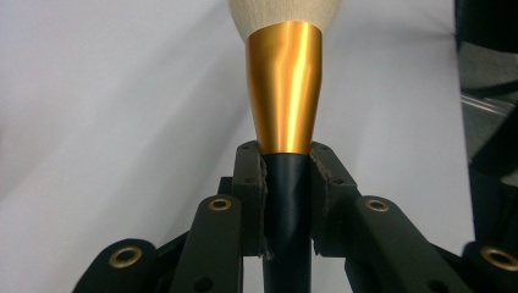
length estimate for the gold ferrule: 1.5 inches
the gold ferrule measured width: 0.8 inches
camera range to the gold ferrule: 3.0 inches
